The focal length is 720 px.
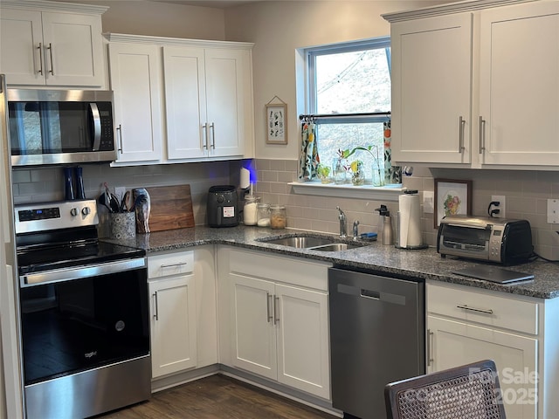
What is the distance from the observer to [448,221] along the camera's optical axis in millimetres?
3539

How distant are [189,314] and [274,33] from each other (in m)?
1.91

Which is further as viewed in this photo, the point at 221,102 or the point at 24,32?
the point at 221,102

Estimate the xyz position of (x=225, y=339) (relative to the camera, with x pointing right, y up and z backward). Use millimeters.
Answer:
(-335, -808, -4473)

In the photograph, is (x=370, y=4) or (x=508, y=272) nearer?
(x=508, y=272)

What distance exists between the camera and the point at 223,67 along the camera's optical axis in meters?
4.77

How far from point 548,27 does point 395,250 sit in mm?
1384

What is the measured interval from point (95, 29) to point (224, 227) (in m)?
1.55

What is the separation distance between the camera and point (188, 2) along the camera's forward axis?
481 cm

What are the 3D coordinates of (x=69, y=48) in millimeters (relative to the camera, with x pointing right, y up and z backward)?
(-1172, 899, -4004)

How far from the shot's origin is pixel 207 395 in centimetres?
425

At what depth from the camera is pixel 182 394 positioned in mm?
4289

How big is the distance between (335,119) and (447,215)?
106 centimetres

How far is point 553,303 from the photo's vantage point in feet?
9.55

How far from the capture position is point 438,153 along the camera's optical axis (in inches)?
138

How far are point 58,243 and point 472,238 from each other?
92.8 inches

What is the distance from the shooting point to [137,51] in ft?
14.3

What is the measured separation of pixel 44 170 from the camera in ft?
14.0

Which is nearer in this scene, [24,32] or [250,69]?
[24,32]

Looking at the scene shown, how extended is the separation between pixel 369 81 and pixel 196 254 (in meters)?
1.48

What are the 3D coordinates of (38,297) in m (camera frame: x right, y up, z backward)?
(-1.23, -0.45, -3.67)

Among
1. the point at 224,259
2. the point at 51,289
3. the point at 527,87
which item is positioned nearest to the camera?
the point at 527,87

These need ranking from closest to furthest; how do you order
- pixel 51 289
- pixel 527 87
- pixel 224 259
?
1. pixel 527 87
2. pixel 51 289
3. pixel 224 259
